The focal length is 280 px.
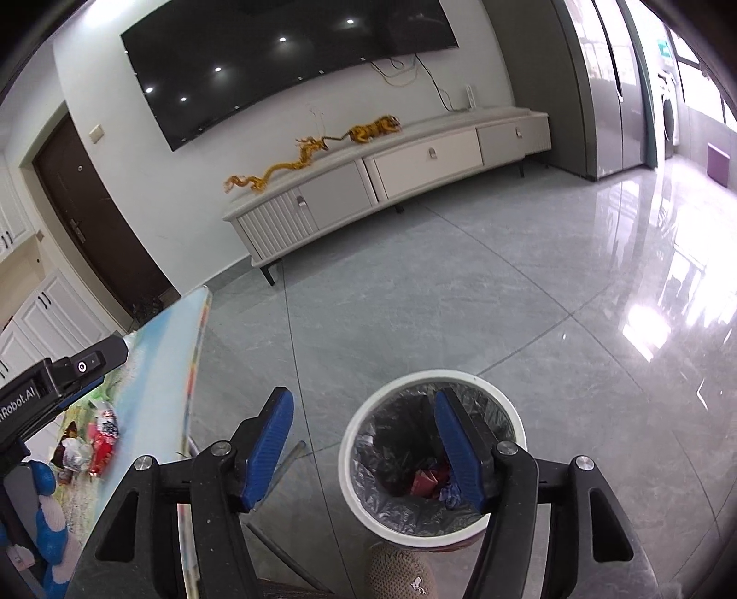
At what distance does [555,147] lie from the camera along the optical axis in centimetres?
116.0

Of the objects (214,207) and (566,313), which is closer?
(566,313)

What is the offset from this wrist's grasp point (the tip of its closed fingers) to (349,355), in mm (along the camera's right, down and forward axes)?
(-42, 66, 710)

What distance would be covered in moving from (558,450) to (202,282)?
1.785 meters

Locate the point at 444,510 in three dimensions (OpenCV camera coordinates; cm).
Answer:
(10.6, 24.6, 30.0)

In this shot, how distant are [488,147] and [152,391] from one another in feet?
5.139

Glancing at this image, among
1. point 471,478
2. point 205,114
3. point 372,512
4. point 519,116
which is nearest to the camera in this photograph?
point 471,478

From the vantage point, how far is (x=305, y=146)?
1.093 metres

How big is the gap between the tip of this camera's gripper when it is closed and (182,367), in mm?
273

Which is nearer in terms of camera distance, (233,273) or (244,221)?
(244,221)

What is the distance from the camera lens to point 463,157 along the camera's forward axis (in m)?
1.150

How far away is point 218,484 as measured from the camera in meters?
0.059

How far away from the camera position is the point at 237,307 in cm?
128.2

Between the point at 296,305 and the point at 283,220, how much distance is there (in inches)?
14.70

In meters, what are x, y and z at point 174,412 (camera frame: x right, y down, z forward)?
(-0.199, 0.096, 0.240)

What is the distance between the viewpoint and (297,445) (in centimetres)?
65.5

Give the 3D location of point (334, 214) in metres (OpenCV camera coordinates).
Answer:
(-0.127, -0.466, 1.179)

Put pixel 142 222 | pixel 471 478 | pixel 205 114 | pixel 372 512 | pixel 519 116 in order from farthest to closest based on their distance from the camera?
pixel 142 222, pixel 519 116, pixel 205 114, pixel 372 512, pixel 471 478

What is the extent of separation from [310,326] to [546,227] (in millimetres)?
1019

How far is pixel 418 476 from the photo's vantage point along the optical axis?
1.405 feet

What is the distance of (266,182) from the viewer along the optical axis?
1129mm

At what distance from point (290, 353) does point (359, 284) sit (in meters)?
0.362

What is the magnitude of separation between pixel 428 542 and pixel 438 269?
87.1cm

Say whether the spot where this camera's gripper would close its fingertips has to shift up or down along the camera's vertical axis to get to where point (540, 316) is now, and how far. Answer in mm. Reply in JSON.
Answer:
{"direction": "up", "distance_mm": 50}

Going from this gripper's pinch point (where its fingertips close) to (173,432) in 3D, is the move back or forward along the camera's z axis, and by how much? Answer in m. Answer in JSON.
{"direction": "forward", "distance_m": 0.092}

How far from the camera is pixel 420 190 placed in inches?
48.16

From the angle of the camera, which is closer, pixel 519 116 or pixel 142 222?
pixel 519 116
